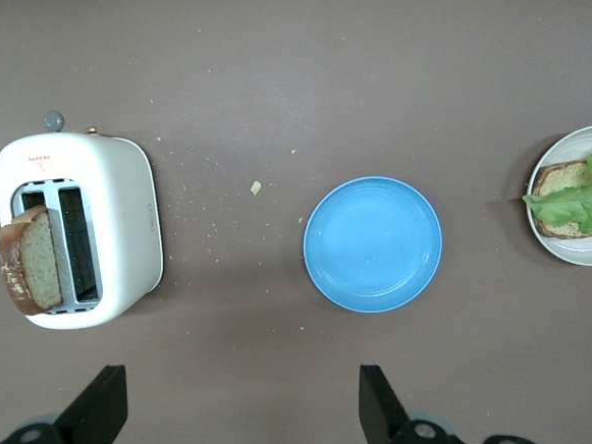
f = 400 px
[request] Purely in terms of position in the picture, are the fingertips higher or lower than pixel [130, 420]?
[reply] higher
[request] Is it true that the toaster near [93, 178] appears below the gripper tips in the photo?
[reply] no
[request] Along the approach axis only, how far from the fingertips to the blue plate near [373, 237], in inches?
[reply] 16.5
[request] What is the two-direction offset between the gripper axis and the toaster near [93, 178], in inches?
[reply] left by 7.1, then up by 3.5
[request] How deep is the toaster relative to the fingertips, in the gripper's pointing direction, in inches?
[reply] 10.5
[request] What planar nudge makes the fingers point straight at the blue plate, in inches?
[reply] right by 6.4, then up by 0.2
